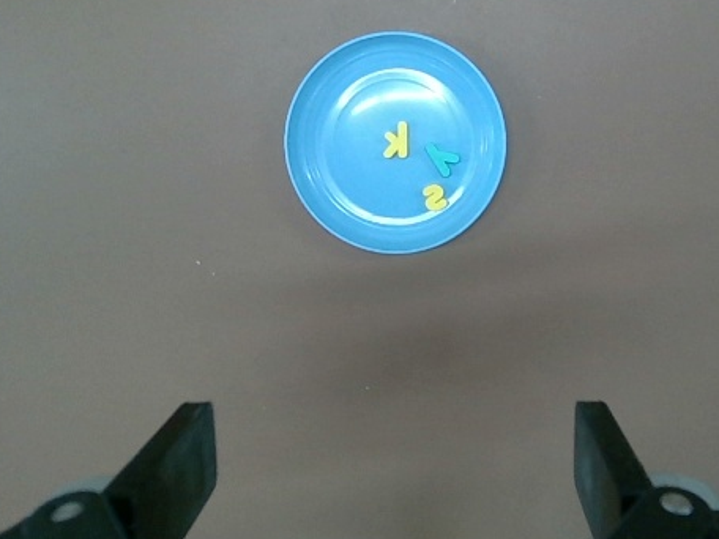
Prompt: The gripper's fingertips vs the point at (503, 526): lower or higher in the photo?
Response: higher

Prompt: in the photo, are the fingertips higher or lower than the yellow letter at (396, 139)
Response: lower

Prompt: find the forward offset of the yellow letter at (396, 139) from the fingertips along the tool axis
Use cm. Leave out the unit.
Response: 40.1

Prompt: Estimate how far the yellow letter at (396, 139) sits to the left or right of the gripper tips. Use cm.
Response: left 2.6

